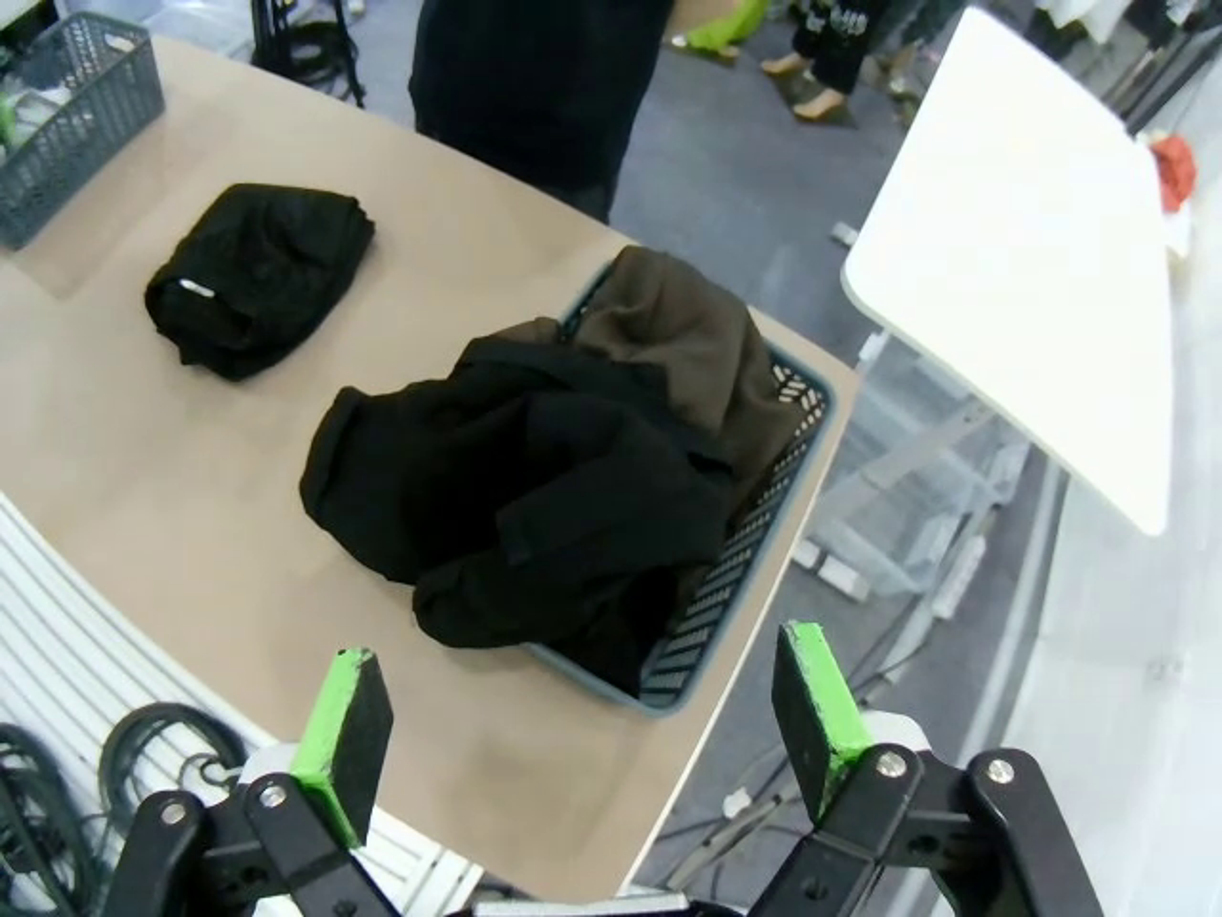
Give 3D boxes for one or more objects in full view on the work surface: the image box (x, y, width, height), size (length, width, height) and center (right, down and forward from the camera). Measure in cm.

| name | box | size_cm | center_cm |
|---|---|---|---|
| folded black garment | [145, 183, 229, 197] | [20.8, 17.2, 6.5] | [-33.9, -17.8, 59.4] |

